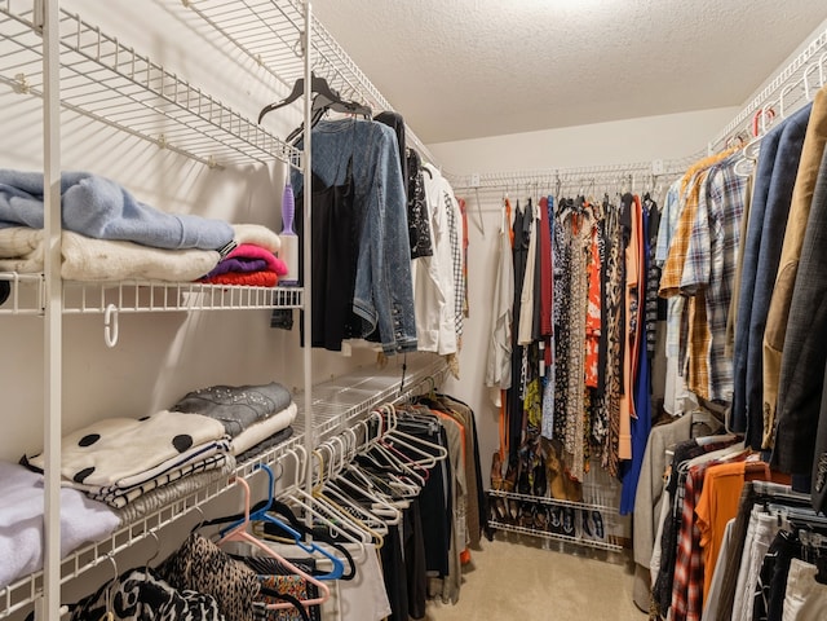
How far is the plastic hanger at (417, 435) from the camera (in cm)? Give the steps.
Edge pixels: (386, 435), (441, 435)
Actual span ≈ 20.6 cm
Apparent span = 441 - 386 = 55 px
Focal length ≈ 430 px
Depth = focal length × actual span / apparent span = 430 × 20.6 / 55 = 161.1 cm
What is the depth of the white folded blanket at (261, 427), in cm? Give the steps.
Edge pixels: (230, 449), (297, 409)
Actual span ≈ 17.8 cm
Apparent span = √((297 - 230)² + (449 - 409)²) = 78 px
Depth = focal length × actual span / apparent span = 430 × 17.8 / 78 = 98.1 cm
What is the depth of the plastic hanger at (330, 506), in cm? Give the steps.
Edge pixels: (312, 485), (382, 546)
Actual span ≈ 24.5 cm
Apparent span = √((382 - 312)² + (546 - 485)²) = 93 px
Depth = focal length × actual span / apparent span = 430 × 24.5 / 93 = 113.3 cm
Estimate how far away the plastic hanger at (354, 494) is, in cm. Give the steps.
Edge pixels: (314, 452), (402, 516)
Actual span ≈ 31.8 cm
Apparent span = √((402 - 314)² + (516 - 452)²) = 109 px
Depth = focal length × actual span / apparent span = 430 × 31.8 / 109 = 125.4 cm
